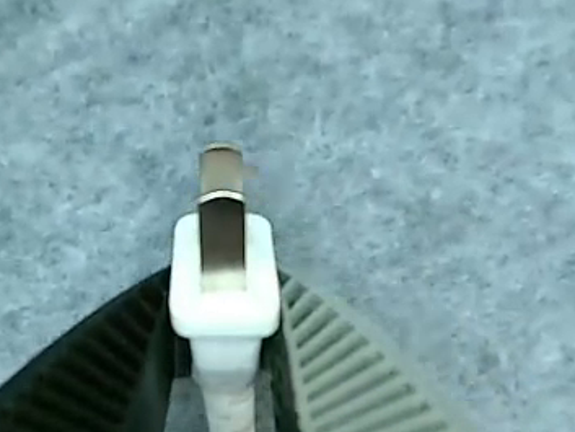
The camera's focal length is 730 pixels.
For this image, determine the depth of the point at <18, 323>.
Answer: 4.8in or so.
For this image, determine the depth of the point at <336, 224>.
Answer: 4.6in or so.
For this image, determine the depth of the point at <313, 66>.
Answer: 4.1in or so.
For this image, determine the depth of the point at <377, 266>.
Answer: 4.8in or so.
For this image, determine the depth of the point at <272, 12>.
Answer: 3.9in or so.
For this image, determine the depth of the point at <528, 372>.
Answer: 5.4in or so.
